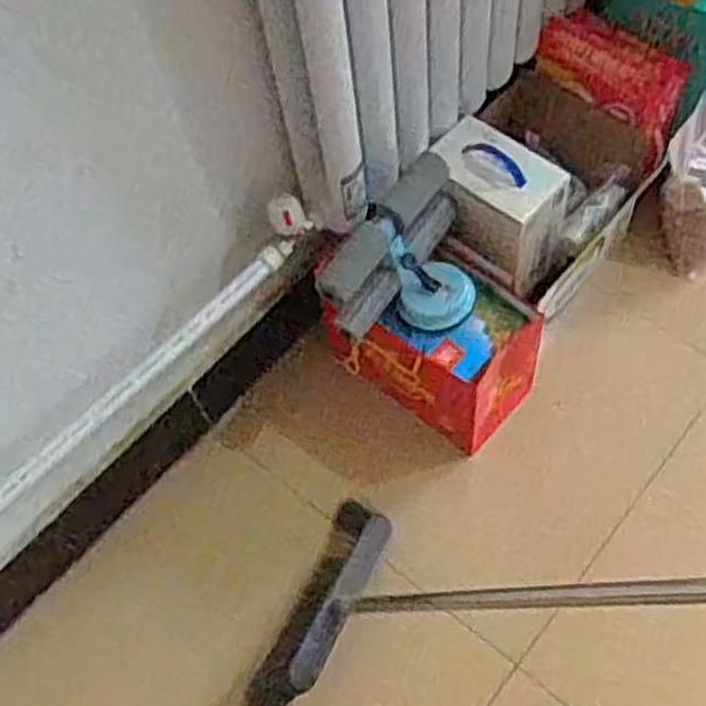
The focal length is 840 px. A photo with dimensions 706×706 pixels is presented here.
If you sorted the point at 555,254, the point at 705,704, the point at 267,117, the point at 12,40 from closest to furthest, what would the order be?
the point at 12,40 < the point at 267,117 < the point at 705,704 < the point at 555,254

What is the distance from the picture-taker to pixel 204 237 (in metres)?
1.074

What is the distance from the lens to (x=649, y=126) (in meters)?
1.315

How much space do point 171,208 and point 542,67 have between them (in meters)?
0.618

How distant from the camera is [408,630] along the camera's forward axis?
3.787 ft

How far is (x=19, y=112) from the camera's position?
0.901 m

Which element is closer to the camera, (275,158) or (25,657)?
(275,158)

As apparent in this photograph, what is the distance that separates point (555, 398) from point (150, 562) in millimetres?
676

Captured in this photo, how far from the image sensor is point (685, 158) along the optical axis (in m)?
1.295

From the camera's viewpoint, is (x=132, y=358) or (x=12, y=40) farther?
(x=132, y=358)

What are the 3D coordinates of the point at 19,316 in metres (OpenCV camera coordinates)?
(-0.376, -0.039, 1.007)

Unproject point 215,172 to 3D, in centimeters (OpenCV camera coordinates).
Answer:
(-15.9, -21.0, 102.9)

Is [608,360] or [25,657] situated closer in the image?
[25,657]

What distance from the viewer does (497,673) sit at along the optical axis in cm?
111.0

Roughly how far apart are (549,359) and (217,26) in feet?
2.393

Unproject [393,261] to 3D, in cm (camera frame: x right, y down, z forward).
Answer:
(5.6, -12.0, 113.3)

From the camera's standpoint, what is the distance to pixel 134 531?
1300mm

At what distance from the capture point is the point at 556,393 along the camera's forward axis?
134.2 cm

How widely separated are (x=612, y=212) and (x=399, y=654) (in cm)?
75.2

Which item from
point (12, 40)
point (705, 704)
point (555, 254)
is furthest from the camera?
point (555, 254)

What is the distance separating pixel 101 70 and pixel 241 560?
70.1cm

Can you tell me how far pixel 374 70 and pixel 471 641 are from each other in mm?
762

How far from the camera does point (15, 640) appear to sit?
1231mm
